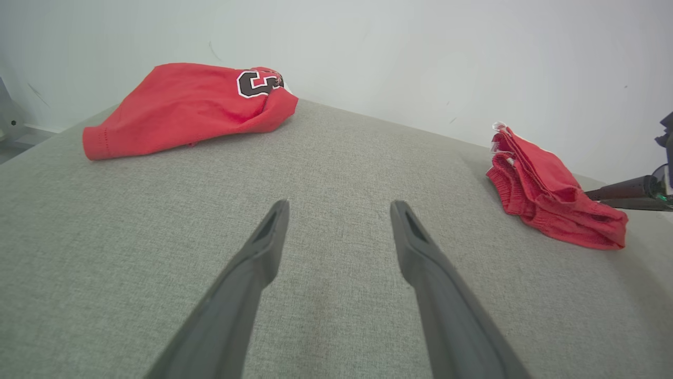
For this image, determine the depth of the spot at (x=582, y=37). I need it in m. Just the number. 0.506
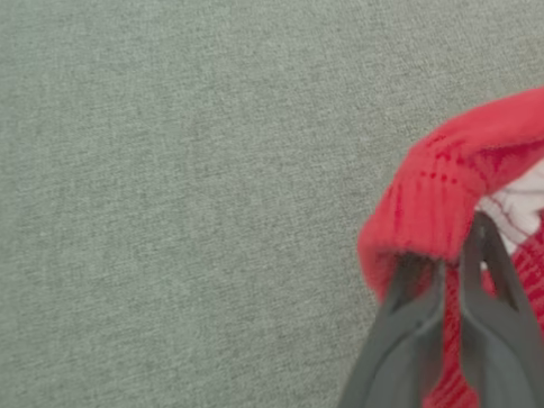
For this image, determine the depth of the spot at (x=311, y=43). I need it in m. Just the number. 0.221
